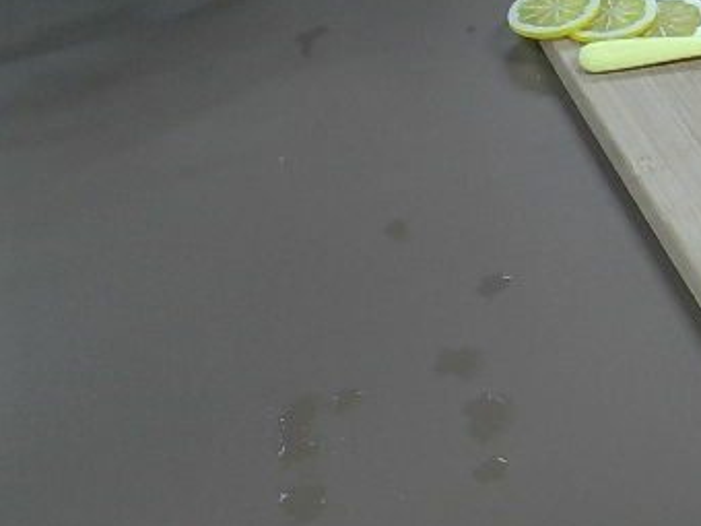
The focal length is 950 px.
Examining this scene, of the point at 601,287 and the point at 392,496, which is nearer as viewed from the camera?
the point at 392,496

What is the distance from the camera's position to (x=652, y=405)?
0.408 meters

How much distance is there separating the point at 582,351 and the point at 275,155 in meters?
0.235

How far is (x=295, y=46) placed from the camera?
2.175ft

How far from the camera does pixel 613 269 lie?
469 millimetres

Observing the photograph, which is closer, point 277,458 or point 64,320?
point 277,458

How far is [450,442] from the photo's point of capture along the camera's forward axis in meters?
0.415

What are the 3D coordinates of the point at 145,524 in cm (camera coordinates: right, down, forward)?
(-8.8, 11.3, 41.7)

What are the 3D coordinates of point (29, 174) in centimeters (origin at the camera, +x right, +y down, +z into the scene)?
(-19.3, -5.3, 61.2)

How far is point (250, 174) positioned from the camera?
0.575 metres

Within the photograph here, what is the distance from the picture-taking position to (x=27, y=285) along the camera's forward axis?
54.0cm

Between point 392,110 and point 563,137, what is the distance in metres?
0.109

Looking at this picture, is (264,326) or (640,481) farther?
(264,326)

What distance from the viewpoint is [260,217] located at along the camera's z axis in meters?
0.545

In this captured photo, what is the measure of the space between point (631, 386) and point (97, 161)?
0.358m

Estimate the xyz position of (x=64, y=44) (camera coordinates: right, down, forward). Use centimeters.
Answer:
(-19.9, -15.2, 71.2)

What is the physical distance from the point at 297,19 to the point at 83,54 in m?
0.150

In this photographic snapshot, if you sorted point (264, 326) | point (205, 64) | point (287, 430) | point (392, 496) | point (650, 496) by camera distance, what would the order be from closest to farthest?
point (650, 496), point (392, 496), point (287, 430), point (264, 326), point (205, 64)

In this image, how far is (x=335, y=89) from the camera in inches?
24.35

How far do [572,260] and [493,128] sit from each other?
119 mm

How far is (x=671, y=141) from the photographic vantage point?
1.644 feet

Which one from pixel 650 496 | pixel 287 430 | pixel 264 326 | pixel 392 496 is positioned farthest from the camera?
pixel 264 326

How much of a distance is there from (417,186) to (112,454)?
217mm
